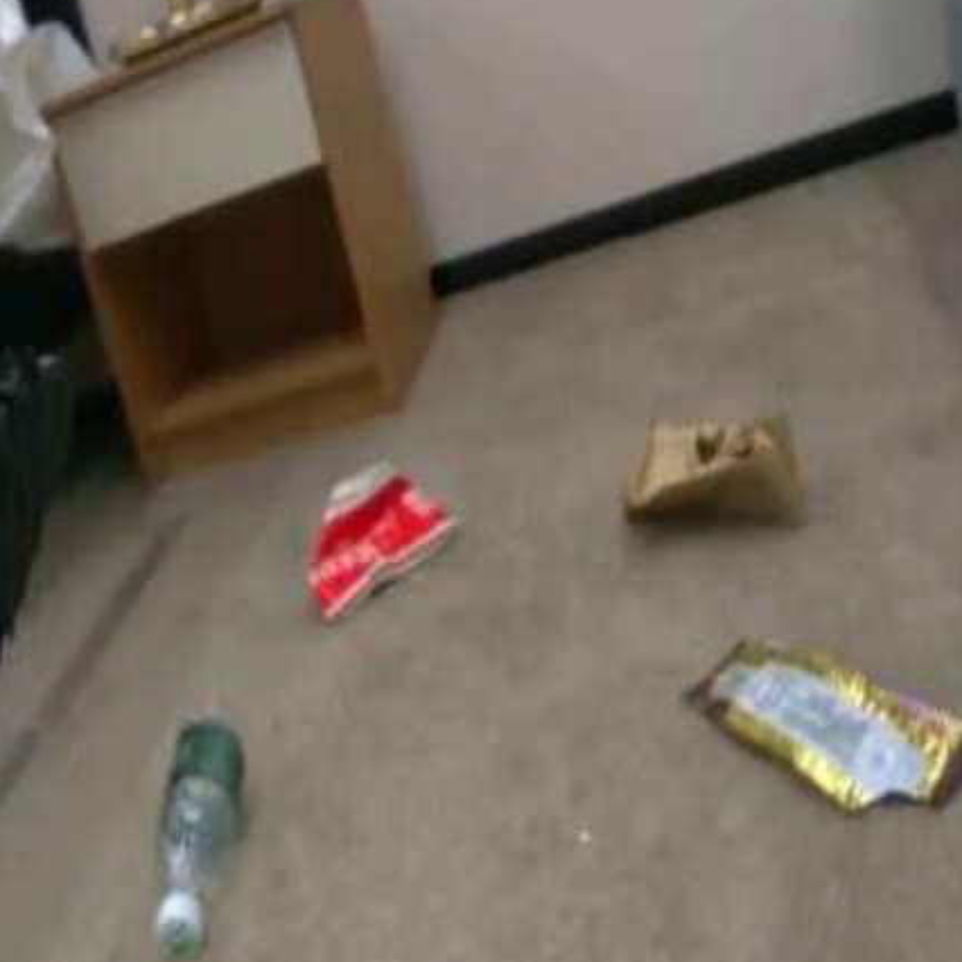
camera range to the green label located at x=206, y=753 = 86.8 cm
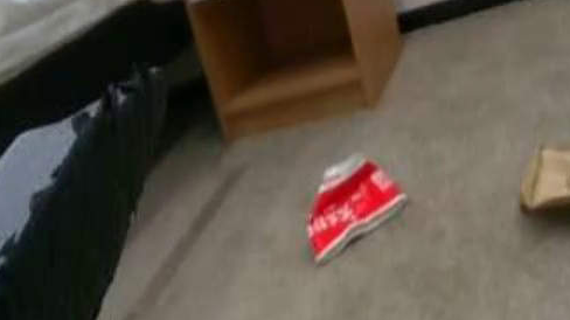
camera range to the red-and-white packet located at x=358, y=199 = 91.4 cm
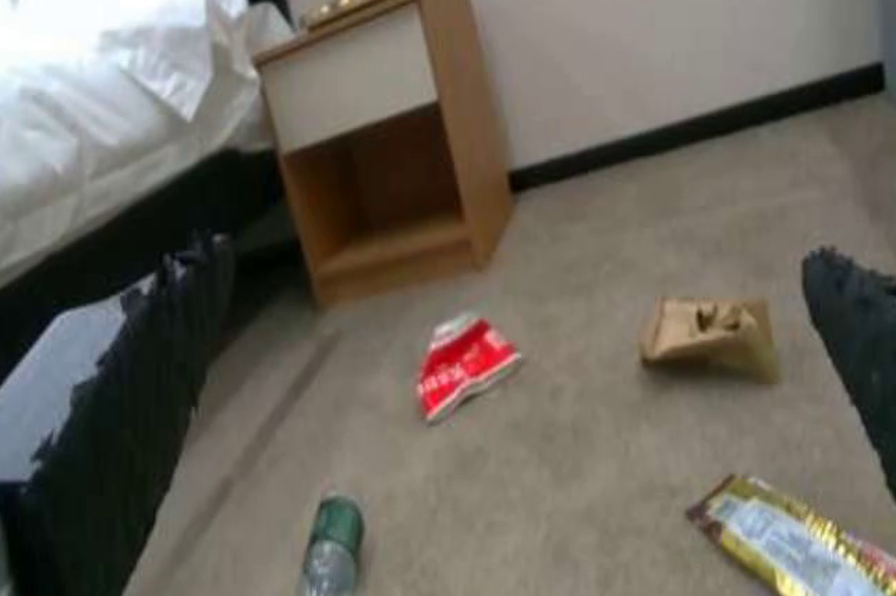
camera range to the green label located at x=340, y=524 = 75.1 cm
